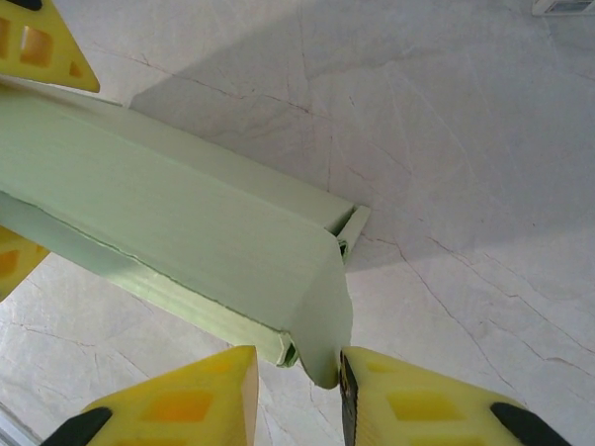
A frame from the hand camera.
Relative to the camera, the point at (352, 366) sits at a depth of 3.1 inches.
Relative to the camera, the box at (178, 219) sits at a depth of 3.3 inches.
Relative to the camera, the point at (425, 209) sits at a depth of 7.6 inches.
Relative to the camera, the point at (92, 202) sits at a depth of 3.3 inches.
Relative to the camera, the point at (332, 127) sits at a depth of 7.8 inches.
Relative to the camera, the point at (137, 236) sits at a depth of 3.1 inches.
